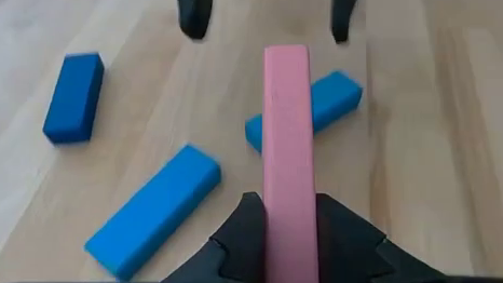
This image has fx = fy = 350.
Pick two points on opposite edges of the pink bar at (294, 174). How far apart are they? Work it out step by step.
Physical span ≈ 1.4 cm
Opposite edges: (264, 175), (313, 174)
Span in pixels = √((313 − 264)² + (175 − 174)²) = 49 px
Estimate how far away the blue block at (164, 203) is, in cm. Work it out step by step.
Physical span ≈ 7.4 cm
Opposite edges: (103, 265), (210, 158)
Span in pixels = √((210 − 103)² + (265 − 158)²) = 151 px
Depth = focal length × physical span ÷ span in pixels = 350 × 7.4 ÷ 151 = 17.2 cm
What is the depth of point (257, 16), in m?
0.292
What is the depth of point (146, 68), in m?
0.260
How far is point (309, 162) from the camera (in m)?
0.098
